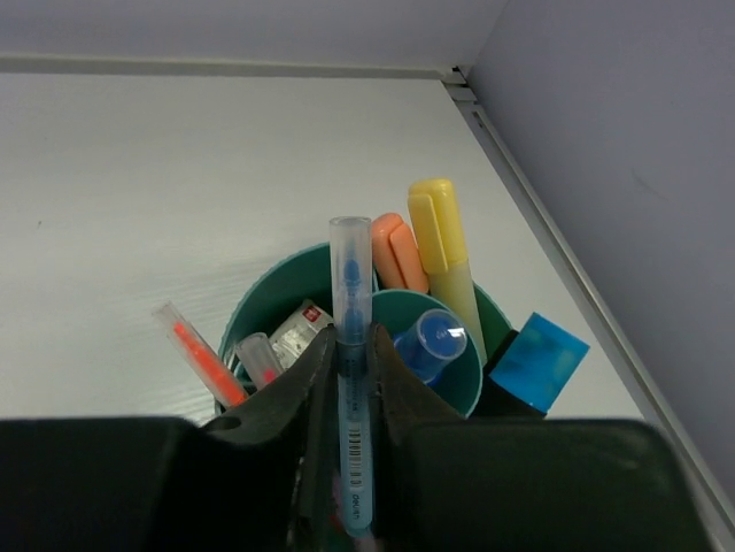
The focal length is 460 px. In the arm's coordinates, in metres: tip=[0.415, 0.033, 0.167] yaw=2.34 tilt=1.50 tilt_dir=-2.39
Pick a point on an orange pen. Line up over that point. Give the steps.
Orange pen: at (198, 353)
Spot straight below the gripper: (353, 338)
Gap right in the picture ≈ -0.051 m
Gap up in the picture ≈ 0.002 m
Picture right, in the arm's axes = (cos(yaw), sin(yaw)) = (cos(2.34), sin(2.34)) = (-0.696, 0.718)
Picture up, in the arm's axes = (-sin(yaw), cos(yaw)) = (-0.718, -0.696)
Move = gap right · picture right + gap up · picture up = -0.051 · (-0.696, 0.718) + 0.002 · (-0.718, -0.696) = (0.034, -0.038) m
Target = tip + move = (0.415, 0.033) + (0.034, -0.038) = (0.449, -0.005) m
Distance to move = √(0.034² + (-0.038)²) = 0.051 m
Lined up to begin with (within 0.02 m)? 0.051 ≥ 0.02, so no
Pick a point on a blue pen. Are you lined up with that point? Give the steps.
Blue pen: at (350, 247)
Spot straight below the gripper: (353, 338)
Gap right in the picture ≈ -0.009 m
Gap up in the picture ≈ 0.014 m
Picture right, in the arm's axes = (cos(yaw), sin(yaw)) = (cos(2.34), sin(2.34)) = (-0.696, 0.718)
Picture up, in the arm's axes = (-sin(yaw), cos(yaw)) = (-0.718, -0.696)
Move = gap right · picture right + gap up · picture up = -0.009 · (-0.696, 0.718) + 0.014 · (-0.718, -0.696) = (-0.004, -0.016) m
Target = tip + move = (0.415, 0.033) + (-0.004, -0.016) = (0.411, 0.017) m
Distance to move = √((-0.004)² + (-0.016)²) = 0.016 m
Lined up (within 0.02 m)? 0.016 < 0.02, so yes
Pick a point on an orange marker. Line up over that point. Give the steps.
Orange marker: at (396, 259)
Spot straight below the gripper: (353, 338)
Gap right in the picture ≈ 0.028 m
Gap up in the picture ≈ 0.065 m
Picture right, in the arm's axes = (cos(yaw), sin(yaw)) = (cos(2.34), sin(2.34)) = (-0.696, 0.718)
Picture up, in the arm's axes = (-sin(yaw), cos(yaw)) = (-0.718, -0.696)
Move = gap right · picture right + gap up · picture up = 0.028 · (-0.696, 0.718) + 0.065 · (-0.718, -0.696) = (-0.066, -0.025) m
Target = tip + move = (0.415, 0.033) + (-0.066, -0.025) = (0.349, 0.008) m
Distance to move = √((-0.066)² + (-0.025)²) = 0.071 m
Lined up to begin with (within 0.02 m)? 0.071 ≥ 0.02, so no
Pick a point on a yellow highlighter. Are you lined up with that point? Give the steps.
Yellow highlighter: at (432, 201)
Spot straight below the gripper: (353, 338)
Gap right in the picture ≈ 0.038 m
Gap up in the picture ≈ 0.083 m
Picture right, in the arm's axes = (cos(yaw), sin(yaw)) = (cos(2.34), sin(2.34)) = (-0.696, 0.718)
Picture up, in the arm's axes = (-sin(yaw), cos(yaw)) = (-0.718, -0.696)
Move = gap right · picture right + gap up · picture up = 0.038 · (-0.696, 0.718) + 0.083 · (-0.718, -0.696) = (-0.086, -0.030) m
Target = tip + move = (0.415, 0.033) + (-0.086, -0.030) = (0.329, 0.003) m
Distance to move = √((-0.086)² + (-0.030)²) = 0.091 m
Lined up (within 0.02 m)? 0.091 ≥ 0.02, so no
